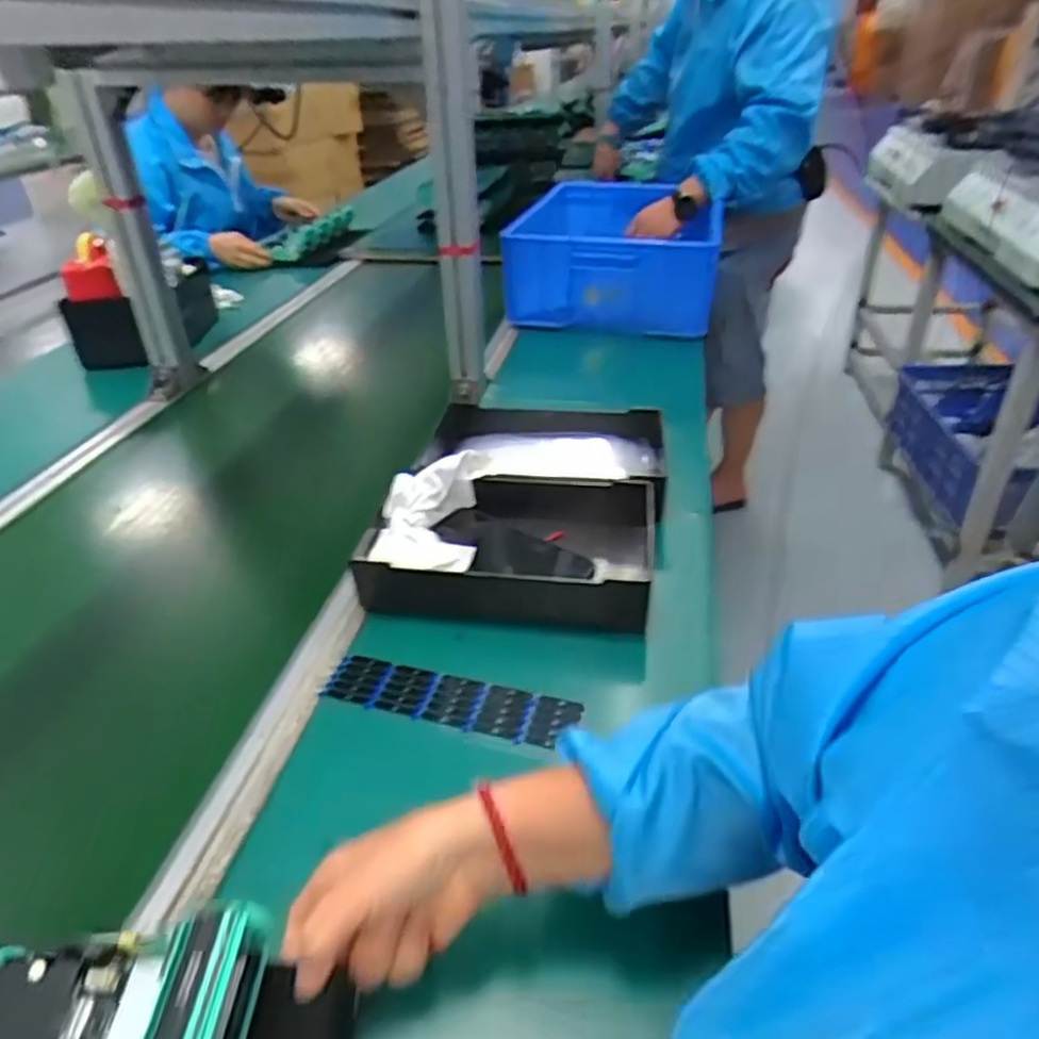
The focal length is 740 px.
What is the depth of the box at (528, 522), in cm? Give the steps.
Edge pixels: (349, 563), (655, 563)
Physical size ≈ 30.6 cm
Size in pixels = 655 − 349 = 306 px
Distance = focal length × physical size ÷ size in pixels = 740 × 30.6 ÷ 306 = 74.0 cm
